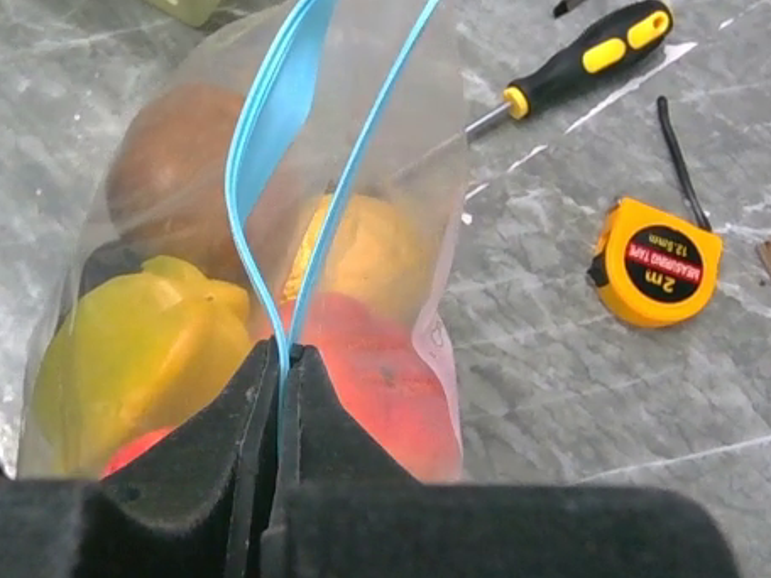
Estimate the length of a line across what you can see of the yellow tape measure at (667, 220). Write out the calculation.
Physical size: about 5.4 cm
Opposite edges: (620, 199), (721, 244)
Size in pixels = sqrt((721 - 620)^2 + (244 - 199)^2) = 111 px
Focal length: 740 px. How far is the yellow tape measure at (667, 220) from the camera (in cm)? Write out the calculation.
Depth = focal length * physical size / size in pixels = 740 * 5.4 / 111 = 36.0 cm
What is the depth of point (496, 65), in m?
0.403
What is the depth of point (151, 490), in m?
0.075
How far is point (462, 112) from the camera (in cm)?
39.0
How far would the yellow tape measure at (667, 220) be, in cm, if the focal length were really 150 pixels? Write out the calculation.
Depth = focal length * physical size / size in pixels = 150 * 5.4 / 111 = 7.3 cm
